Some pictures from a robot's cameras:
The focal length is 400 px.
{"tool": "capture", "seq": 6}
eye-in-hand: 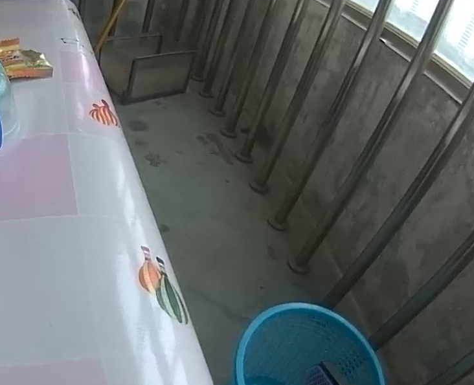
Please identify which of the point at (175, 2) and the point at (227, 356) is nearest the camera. the point at (227, 356)
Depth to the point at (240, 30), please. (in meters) 1.314 m
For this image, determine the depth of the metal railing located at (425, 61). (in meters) 0.652 m
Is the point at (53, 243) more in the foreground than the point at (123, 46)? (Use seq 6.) yes
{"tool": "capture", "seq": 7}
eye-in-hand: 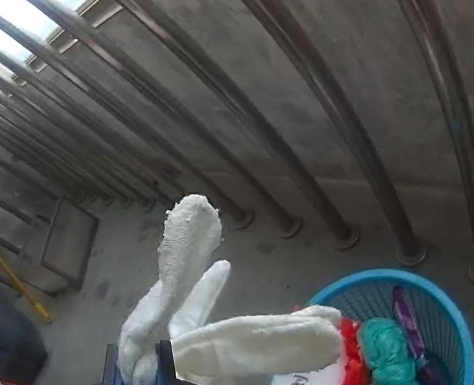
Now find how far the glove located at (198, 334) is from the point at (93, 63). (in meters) 0.801 m
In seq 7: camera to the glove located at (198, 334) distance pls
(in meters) 0.120 m
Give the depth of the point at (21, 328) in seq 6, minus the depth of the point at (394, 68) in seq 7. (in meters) -0.360 m
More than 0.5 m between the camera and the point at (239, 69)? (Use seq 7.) yes
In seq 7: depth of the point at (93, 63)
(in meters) 0.793 m
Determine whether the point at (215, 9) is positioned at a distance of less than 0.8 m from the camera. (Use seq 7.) yes
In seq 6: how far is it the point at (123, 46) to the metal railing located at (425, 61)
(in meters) 1.060 m
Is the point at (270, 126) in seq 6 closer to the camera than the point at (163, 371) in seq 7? no
